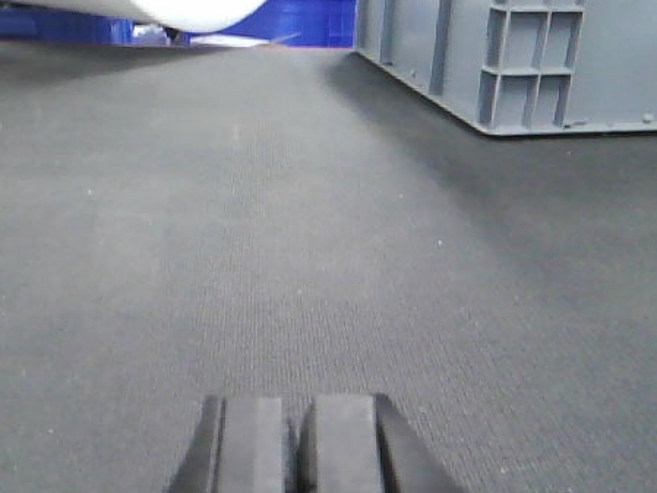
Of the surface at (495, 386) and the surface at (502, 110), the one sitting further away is the surface at (502, 110).
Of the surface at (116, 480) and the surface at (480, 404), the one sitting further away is the surface at (480, 404).
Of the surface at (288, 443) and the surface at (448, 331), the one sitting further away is the surface at (448, 331).
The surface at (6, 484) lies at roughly 29.8 cm from the camera.
